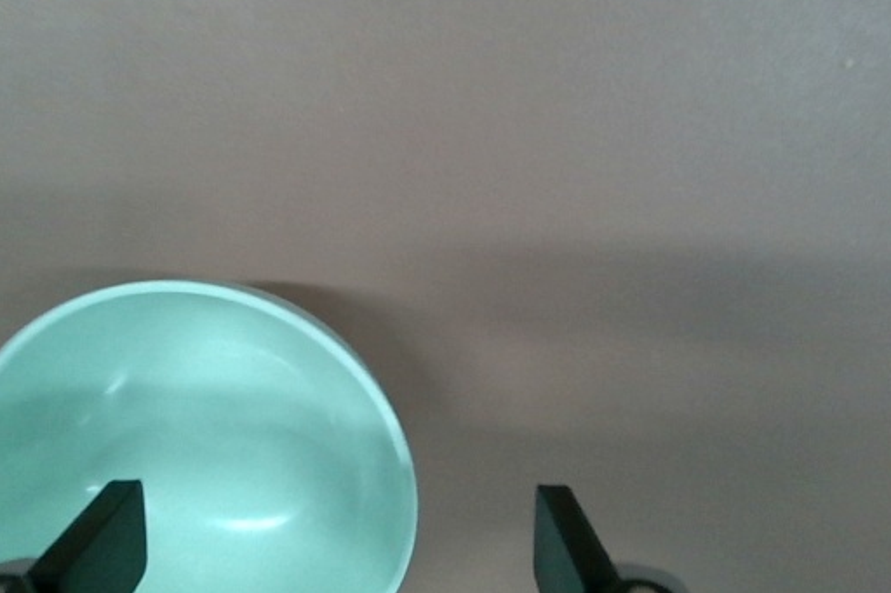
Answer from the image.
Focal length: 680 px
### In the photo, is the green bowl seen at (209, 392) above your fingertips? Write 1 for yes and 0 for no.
1

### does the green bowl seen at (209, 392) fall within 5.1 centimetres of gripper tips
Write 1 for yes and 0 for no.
0

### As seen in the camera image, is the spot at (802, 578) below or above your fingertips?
below

